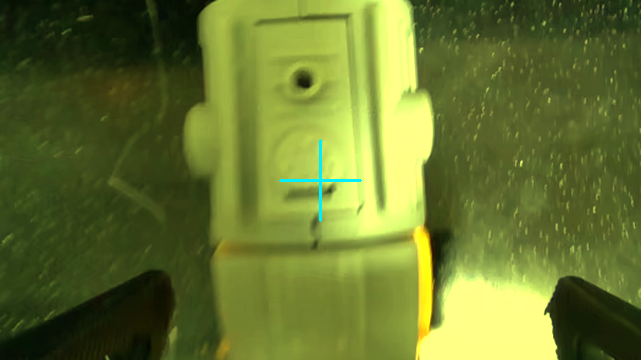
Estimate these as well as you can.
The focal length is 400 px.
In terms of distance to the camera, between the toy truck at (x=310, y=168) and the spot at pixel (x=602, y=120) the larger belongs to the spot at pixel (x=602, y=120).
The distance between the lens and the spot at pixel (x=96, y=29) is 14 cm.
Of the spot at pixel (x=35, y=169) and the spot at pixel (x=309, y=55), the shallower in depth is the spot at pixel (x=309, y=55).
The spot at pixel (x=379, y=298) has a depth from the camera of 7 cm.
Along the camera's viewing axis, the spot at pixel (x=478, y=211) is 14 cm out.
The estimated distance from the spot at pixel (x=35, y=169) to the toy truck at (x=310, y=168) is 13 cm.
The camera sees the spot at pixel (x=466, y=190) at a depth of 14 cm.
